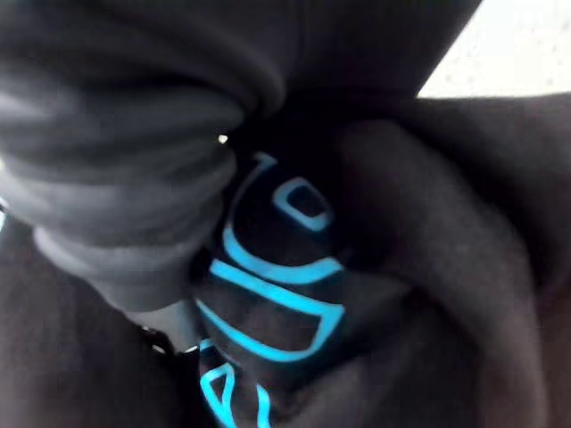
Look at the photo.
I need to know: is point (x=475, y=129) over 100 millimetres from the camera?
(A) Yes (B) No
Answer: B
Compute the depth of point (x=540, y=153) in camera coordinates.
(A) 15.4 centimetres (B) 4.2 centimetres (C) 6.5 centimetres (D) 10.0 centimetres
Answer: C
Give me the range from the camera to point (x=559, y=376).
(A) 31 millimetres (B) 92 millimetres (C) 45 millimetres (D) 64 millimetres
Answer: D
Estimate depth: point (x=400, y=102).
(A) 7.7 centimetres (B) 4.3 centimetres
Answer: A
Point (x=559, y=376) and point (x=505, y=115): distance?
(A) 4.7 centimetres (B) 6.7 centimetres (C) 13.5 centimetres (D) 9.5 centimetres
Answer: B
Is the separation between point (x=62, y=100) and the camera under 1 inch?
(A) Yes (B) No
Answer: B
